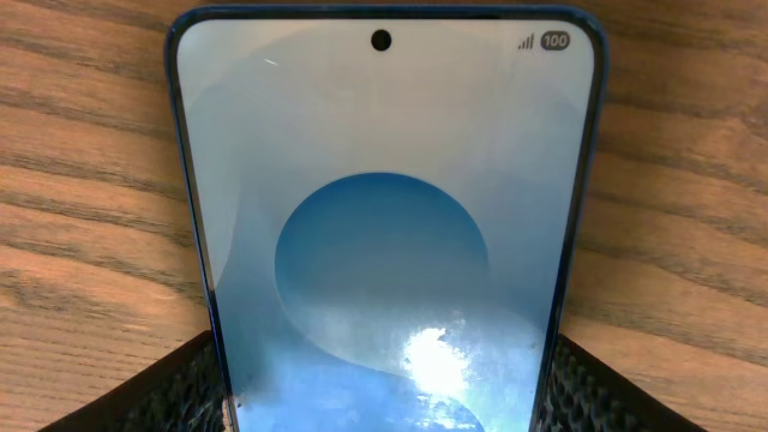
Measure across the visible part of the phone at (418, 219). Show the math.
Real size ≈ 7.2 cm
Edges: (193, 219), (577, 219)
Size in the image = 577 - 193 = 384 px
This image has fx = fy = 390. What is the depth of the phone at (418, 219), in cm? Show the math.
Depth = focal length × real size / size in the image = 390 × 7.2 / 384 = 7.3 cm
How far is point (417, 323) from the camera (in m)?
0.081
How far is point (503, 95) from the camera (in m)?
0.065
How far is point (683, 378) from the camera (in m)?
0.098
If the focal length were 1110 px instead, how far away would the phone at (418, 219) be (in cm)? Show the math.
Depth = focal length × real size / size in the image = 1110 × 7.2 / 384 = 20.8 cm
